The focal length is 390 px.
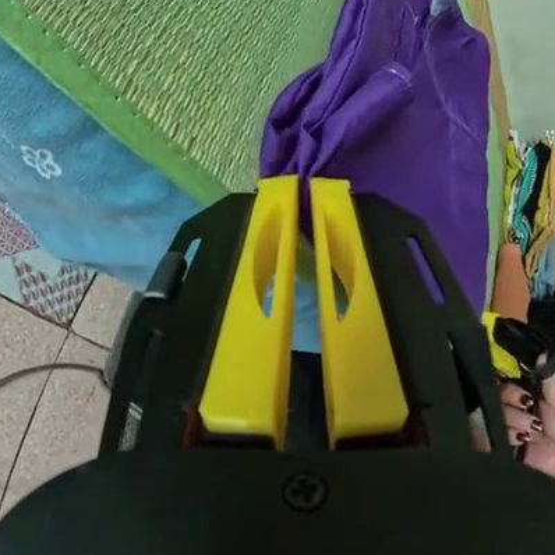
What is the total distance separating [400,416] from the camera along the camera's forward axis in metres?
0.067

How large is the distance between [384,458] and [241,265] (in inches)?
2.14

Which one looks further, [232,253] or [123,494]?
[232,253]

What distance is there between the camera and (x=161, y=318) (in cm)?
8.4

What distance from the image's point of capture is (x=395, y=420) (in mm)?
67

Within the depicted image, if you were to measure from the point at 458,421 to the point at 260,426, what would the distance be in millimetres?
35

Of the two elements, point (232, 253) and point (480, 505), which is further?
point (232, 253)

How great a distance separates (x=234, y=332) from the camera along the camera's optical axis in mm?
81

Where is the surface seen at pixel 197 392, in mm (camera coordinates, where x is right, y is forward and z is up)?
(-15, 72, -22)

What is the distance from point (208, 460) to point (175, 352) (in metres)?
0.026

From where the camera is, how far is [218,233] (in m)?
0.102

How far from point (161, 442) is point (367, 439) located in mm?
36

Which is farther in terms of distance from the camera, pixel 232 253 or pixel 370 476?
pixel 232 253

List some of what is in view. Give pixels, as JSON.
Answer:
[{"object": "vest", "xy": [391, 101]}]

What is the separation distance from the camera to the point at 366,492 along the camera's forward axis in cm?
5.3

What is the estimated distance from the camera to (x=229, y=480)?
2.18 inches

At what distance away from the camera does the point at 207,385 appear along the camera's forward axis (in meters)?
0.073

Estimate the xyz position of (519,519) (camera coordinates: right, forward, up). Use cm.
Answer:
(3.4, 4.7, -3.8)
